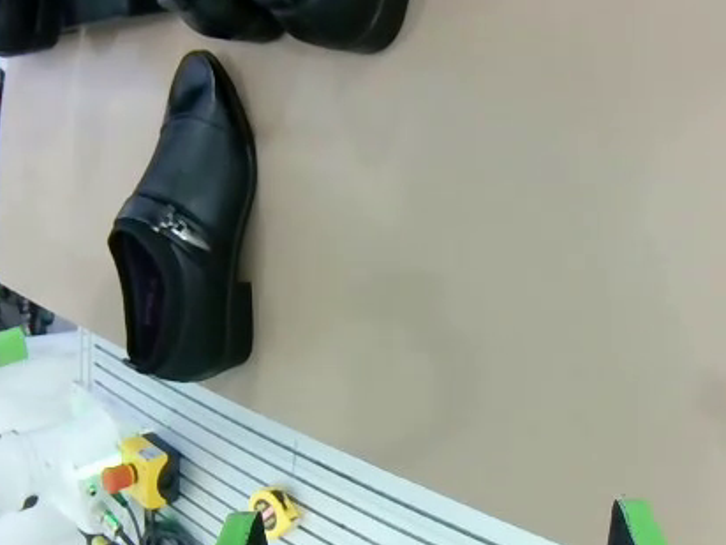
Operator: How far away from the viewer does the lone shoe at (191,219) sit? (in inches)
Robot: 18.7
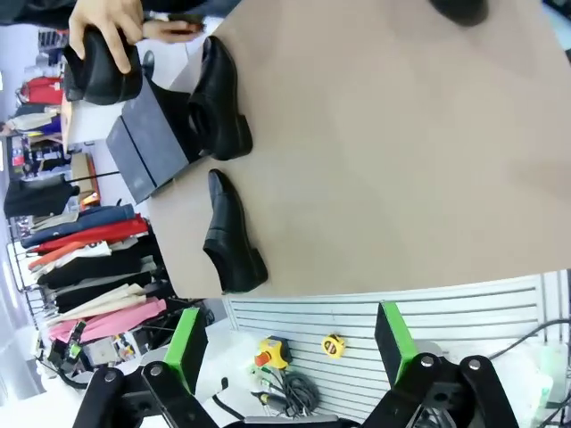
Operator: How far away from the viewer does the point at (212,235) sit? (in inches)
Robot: 25.7
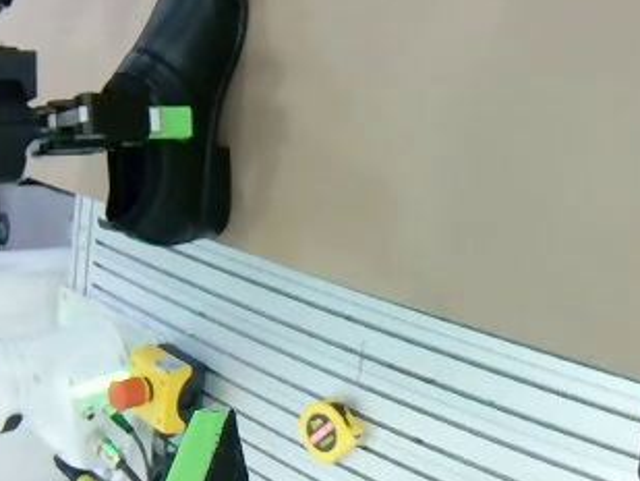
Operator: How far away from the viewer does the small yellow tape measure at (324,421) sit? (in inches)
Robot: 28.3
